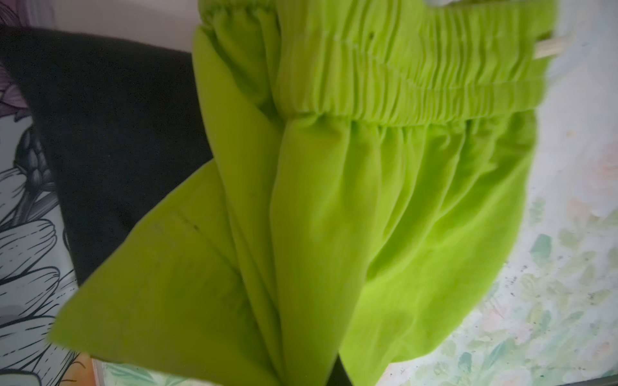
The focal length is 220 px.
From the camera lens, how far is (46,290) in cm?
19.3

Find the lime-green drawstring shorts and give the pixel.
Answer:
[333, 217]

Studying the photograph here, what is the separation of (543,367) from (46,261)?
2.238 ft

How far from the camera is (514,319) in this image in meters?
0.306

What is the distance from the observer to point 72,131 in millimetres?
125

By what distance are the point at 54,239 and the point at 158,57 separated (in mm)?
193

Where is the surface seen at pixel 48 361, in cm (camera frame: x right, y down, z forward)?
(-22.9, 14.9, 19.7)

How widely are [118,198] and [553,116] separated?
1.234ft

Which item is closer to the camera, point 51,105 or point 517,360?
point 51,105

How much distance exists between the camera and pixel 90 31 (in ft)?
0.431

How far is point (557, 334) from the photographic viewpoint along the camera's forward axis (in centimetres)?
33.8

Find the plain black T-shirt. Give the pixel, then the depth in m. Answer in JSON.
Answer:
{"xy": [110, 127], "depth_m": 0.128}

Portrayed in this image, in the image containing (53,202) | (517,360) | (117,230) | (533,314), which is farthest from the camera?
(517,360)

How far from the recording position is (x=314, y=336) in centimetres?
7.2

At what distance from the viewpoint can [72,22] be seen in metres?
0.129

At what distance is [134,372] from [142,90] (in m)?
0.247

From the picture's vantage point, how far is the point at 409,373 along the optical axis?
294 millimetres

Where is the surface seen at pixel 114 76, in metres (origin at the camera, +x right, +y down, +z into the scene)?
(-0.106, -0.058, 0.123)

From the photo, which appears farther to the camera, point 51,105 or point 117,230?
point 117,230
